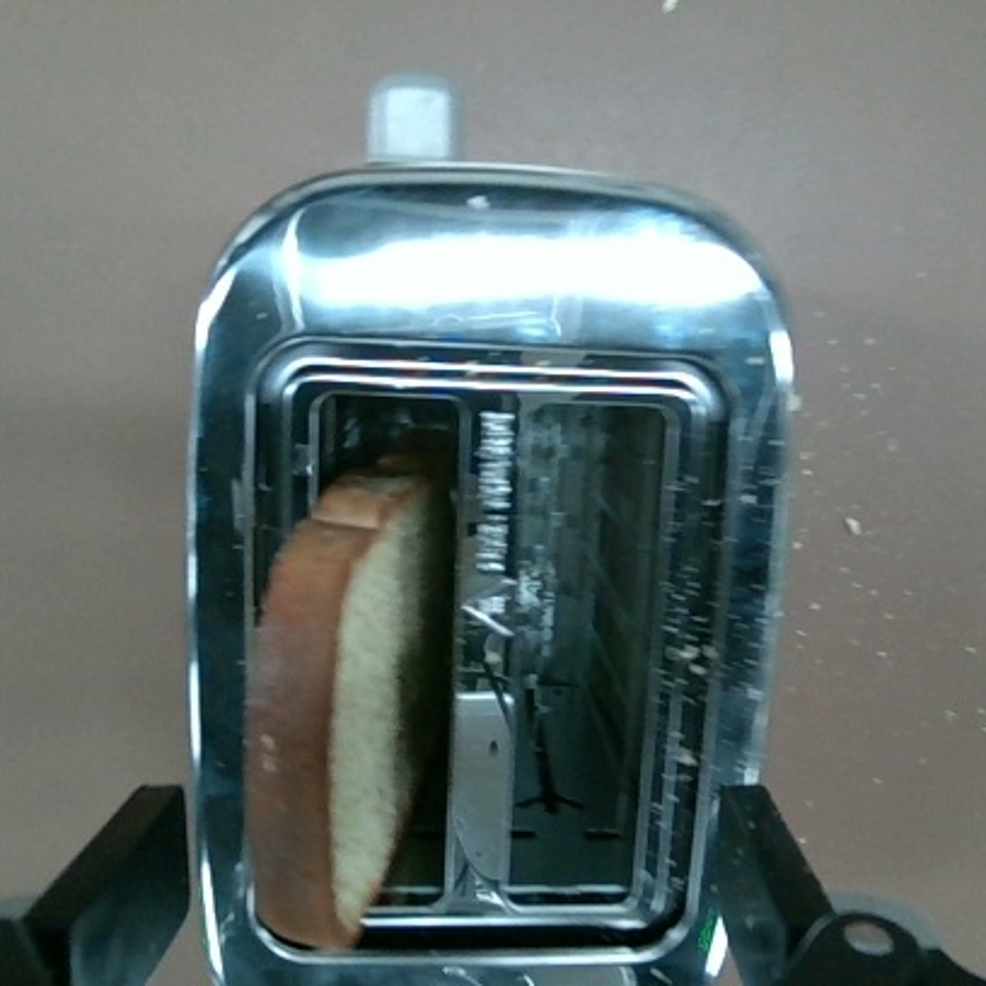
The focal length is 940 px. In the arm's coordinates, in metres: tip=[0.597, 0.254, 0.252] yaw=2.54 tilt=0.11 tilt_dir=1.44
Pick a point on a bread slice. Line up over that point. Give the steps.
Bread slice: pixel (351, 714)
Where the gripper would land: (457, 642)
Offset right in the image: about -0.023 m
Offset up in the image: about -0.001 m
Image right, in the arm's axes = (cos(yaw), sin(yaw)) = (cos(2.54), sin(2.54)) = (-0.824, 0.566)
Image up, in the arm's axes = (-sin(yaw), cos(yaw)) = (-0.566, -0.824)
Move = offset right * image right + offset up * image up = -0.023 * (-0.824, 0.566) + (-0.001) * (-0.566, -0.824) = (0.020, -0.012) m
New position = tip + move = (0.597, 0.254) + (0.020, -0.012) = (0.617, 0.242) m
Distance to move = sqrt(0.020^2 + (-0.012)^2) = 0.023 m
Already lined up (within 0.02 m)? 0.023 >= 0.02, so no
